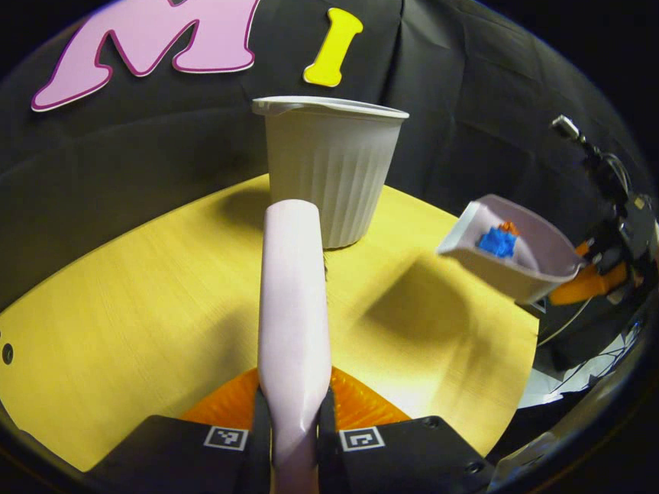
Between the surface at x=227, y=249 and the pale broom handle at x=293, y=298, the object deeper in the scene is the surface at x=227, y=249.
From the lens, the surface at x=318, y=339 is about one hundred twelve millimetres away.
In this image, the surface at x=428, y=172 is behind the surface at x=297, y=227 by roughly seven hundred eleven millimetres.
Looking at the surface at x=139, y=240 and the surface at x=182, y=106, the camera sits closer to the surface at x=182, y=106.
In camera coordinates, the surface at x=151, y=341 has a depth of two hundred sixteen millimetres.
